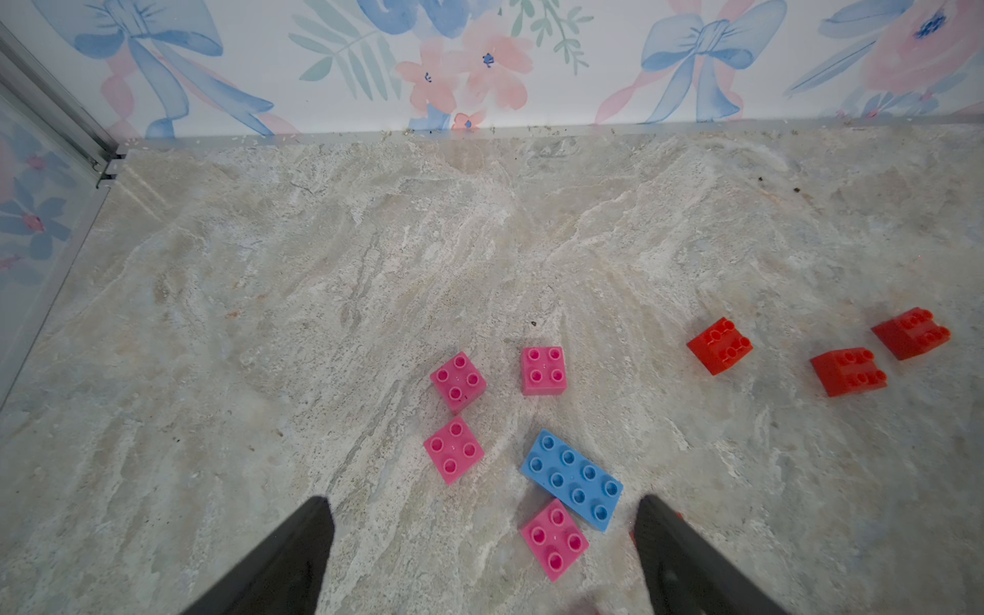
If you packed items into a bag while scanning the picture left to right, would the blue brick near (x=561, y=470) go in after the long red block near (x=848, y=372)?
No
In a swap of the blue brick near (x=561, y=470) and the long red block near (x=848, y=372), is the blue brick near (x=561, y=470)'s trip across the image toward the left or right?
Right
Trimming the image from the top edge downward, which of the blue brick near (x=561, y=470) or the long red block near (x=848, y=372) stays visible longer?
The blue brick
